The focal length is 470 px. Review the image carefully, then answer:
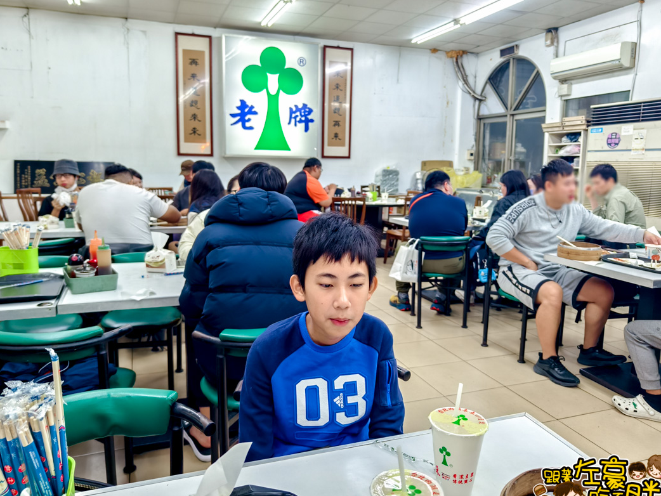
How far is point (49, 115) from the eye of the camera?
6741mm

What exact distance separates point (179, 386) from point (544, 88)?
24.0ft

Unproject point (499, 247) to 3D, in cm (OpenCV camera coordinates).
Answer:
(114, 0, 326)

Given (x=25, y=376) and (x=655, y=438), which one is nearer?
(x=25, y=376)

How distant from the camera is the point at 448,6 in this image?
640 centimetres

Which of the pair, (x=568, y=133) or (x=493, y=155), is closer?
(x=568, y=133)

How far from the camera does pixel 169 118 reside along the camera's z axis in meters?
7.33

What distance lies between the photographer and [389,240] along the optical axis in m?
7.12

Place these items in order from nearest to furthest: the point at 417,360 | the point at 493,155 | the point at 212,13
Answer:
the point at 417,360 → the point at 212,13 → the point at 493,155

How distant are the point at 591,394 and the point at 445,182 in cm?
204

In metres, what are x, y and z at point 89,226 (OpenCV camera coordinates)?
(-1.82, -0.16, 3.49)

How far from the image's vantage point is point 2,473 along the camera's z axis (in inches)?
23.4

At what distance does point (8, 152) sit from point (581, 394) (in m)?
7.50

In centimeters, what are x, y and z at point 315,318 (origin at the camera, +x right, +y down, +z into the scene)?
(-4, 17, 113)

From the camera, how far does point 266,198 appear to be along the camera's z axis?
1959 mm

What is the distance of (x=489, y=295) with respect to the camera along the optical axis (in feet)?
11.9

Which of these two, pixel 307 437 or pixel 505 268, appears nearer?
pixel 307 437

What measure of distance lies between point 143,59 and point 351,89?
136 inches

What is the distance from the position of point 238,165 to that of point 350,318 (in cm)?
717

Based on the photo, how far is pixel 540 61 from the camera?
25.1 feet

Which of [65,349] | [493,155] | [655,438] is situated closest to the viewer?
[65,349]

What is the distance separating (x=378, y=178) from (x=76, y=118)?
202 inches

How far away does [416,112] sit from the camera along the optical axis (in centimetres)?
899
